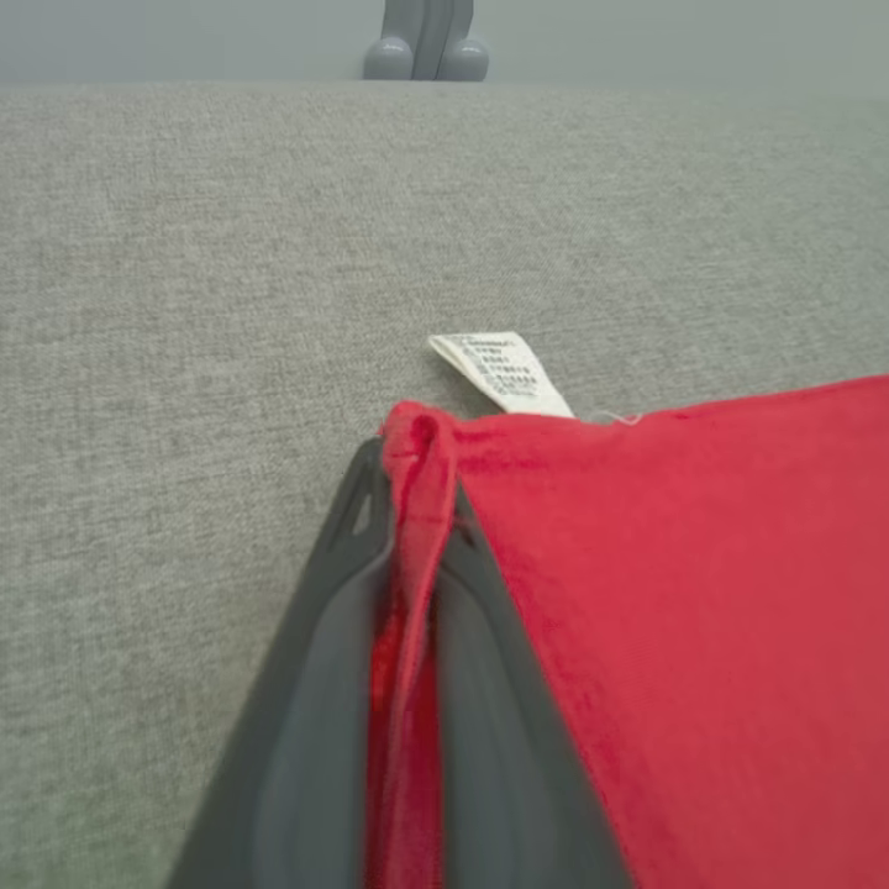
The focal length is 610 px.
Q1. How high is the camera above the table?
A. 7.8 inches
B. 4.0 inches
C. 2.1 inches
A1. B.

